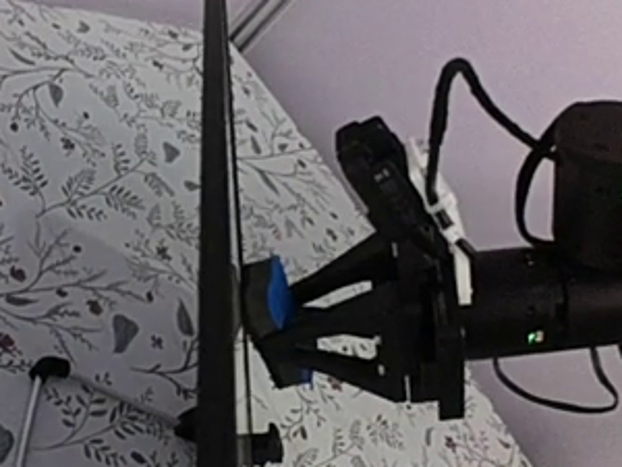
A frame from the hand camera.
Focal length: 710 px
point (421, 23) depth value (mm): 845
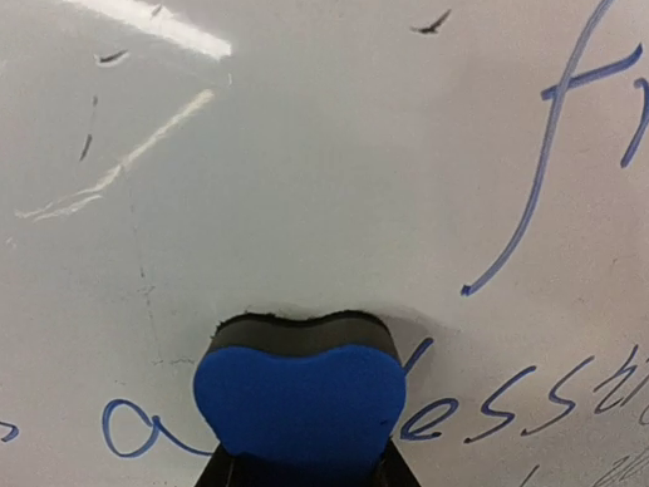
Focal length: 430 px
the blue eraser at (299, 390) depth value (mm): 72
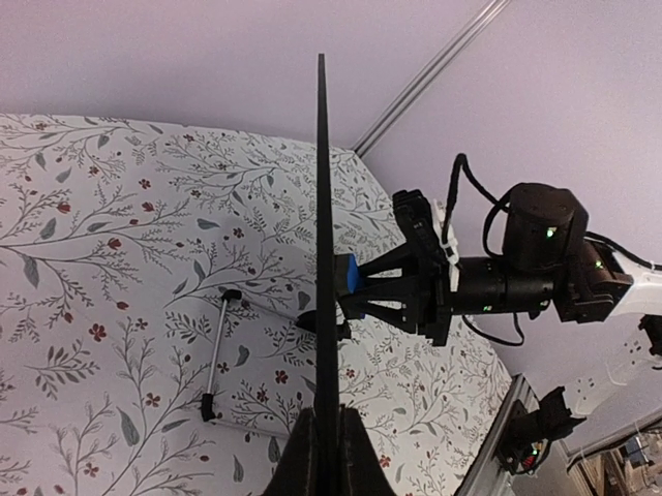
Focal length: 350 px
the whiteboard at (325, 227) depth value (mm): 130
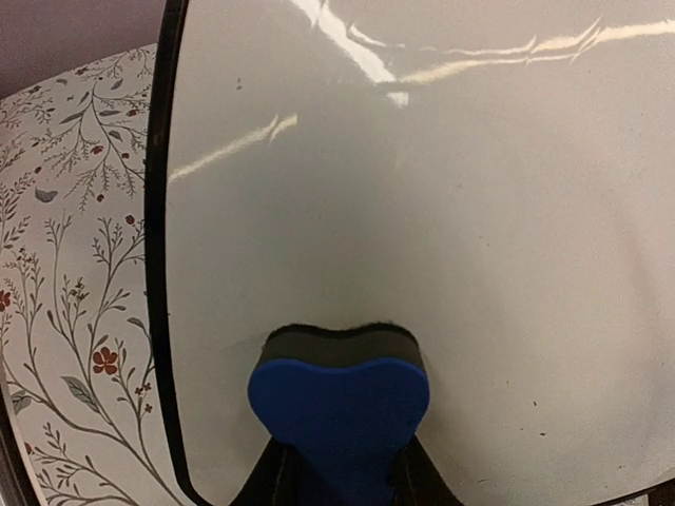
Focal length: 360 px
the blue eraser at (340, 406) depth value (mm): 71
